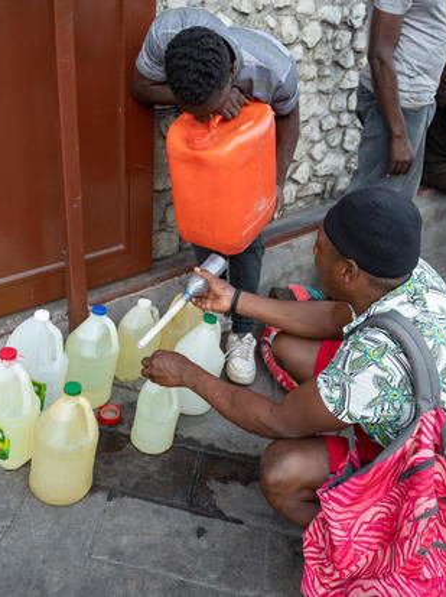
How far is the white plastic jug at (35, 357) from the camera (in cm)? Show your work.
Endpoints: (23, 320), (62, 390)
Physical span ≈ 31.5 cm
Span in the image = √((62 - 23)² + (390 - 320)²) = 80 px
Focal length ≈ 610 px
Depth = focal length · physical span / span in the image = 610 · 31.5 / 80 = 240.2 cm
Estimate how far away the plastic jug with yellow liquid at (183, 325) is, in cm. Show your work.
Endpoints: (198, 308), (159, 348)
Physical span ≈ 27.1 cm
Span in the image = √((198 - 159)² + (348 - 308)²) = 56 px
Depth = focal length · physical span / span in the image = 610 · 27.1 / 56 = 295.2 cm
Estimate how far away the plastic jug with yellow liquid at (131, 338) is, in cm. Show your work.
Endpoints: (140, 298), (135, 381)
Physical span ≈ 37.7 cm
Span in the image = √((140 - 135)² + (381 - 298)²) = 83 px
Depth = focal length · physical span / span in the image = 610 · 37.7 / 83 = 277.1 cm
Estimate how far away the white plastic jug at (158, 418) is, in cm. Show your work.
Endpoints: (163, 386), (147, 454)
Physical span ≈ 27.6 cm
Span in the image = √((163 - 147)² + (454 - 386)²) = 70 px
Depth = focal length · physical span / span in the image = 610 · 27.6 / 70 = 240.5 cm
